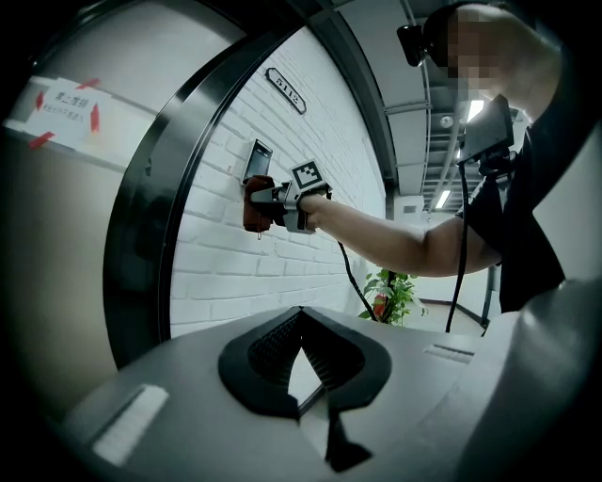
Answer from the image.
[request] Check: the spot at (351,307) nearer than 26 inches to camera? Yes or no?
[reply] No
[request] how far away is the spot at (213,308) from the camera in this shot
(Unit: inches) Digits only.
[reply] 12.3
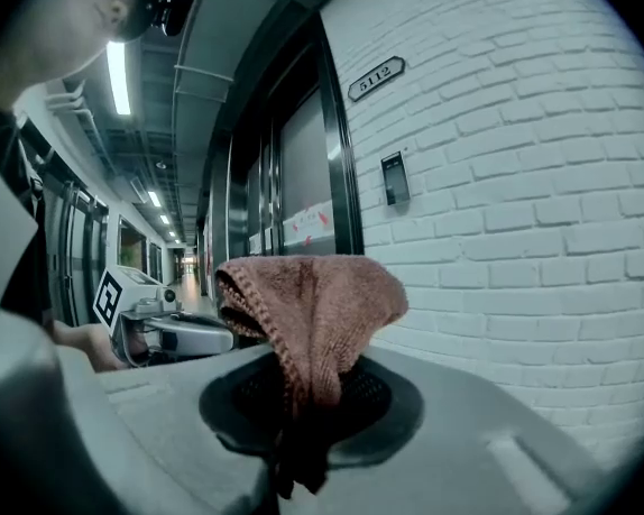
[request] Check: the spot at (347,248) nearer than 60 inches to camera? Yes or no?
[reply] Yes
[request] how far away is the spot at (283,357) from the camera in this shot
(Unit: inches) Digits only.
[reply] 2.7
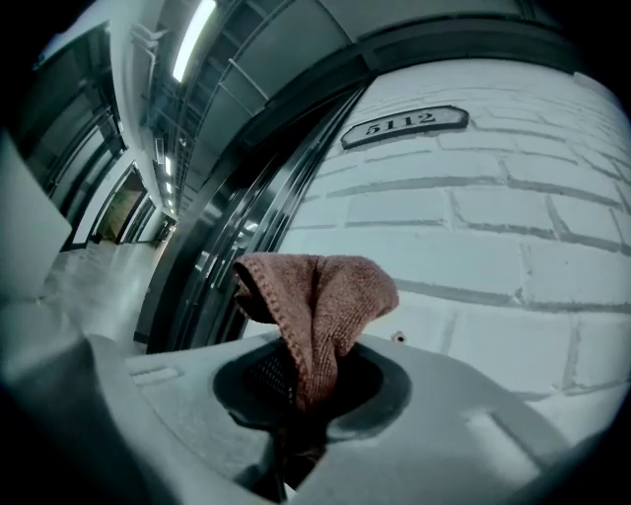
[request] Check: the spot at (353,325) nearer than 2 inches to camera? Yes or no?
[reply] No
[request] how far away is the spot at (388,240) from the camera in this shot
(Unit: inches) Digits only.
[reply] 5.7
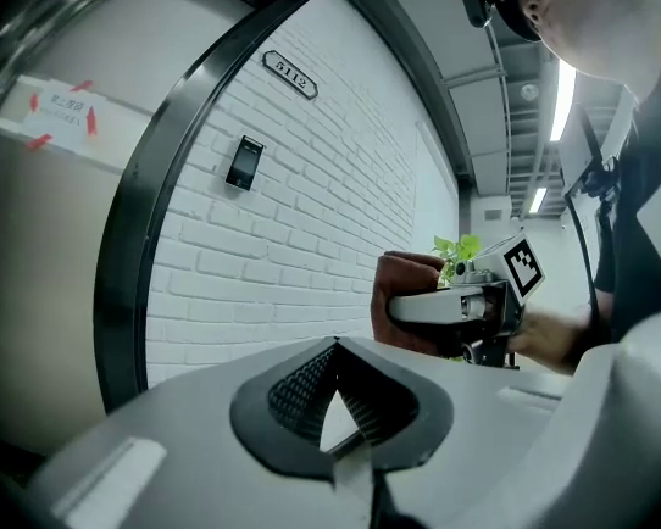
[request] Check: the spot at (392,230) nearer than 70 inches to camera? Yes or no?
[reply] Yes
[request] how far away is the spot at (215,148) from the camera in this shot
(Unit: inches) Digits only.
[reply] 15.7
